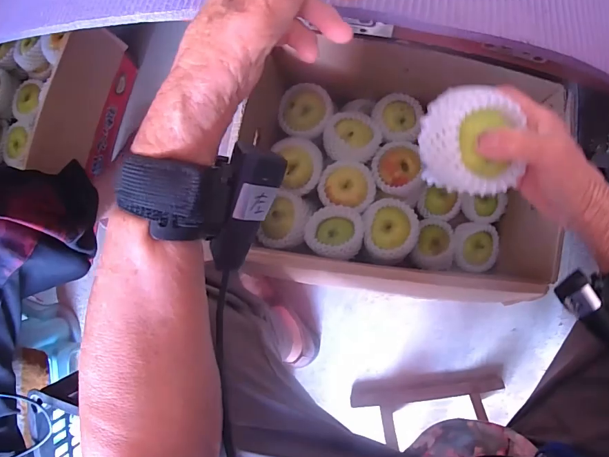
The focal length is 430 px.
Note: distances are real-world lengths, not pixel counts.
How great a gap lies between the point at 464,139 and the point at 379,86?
344 mm

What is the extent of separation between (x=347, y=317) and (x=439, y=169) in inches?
18.14

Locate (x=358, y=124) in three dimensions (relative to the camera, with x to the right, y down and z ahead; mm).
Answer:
(73, -150, 602)

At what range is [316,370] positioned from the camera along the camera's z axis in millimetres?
698

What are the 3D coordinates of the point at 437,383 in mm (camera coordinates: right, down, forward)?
(215, 265, 659)

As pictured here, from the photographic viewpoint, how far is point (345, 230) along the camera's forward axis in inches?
22.74

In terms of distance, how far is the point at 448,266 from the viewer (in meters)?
0.637

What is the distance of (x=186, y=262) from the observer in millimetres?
205

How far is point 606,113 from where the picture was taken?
57.5 centimetres

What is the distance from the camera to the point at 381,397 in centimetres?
66.2

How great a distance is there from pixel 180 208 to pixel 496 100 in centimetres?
21.4

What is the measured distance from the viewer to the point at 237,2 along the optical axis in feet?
0.557

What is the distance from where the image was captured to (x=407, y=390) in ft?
2.165

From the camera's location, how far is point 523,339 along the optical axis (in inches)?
26.08

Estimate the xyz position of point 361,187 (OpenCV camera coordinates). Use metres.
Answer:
(0.080, -0.057, 0.598)
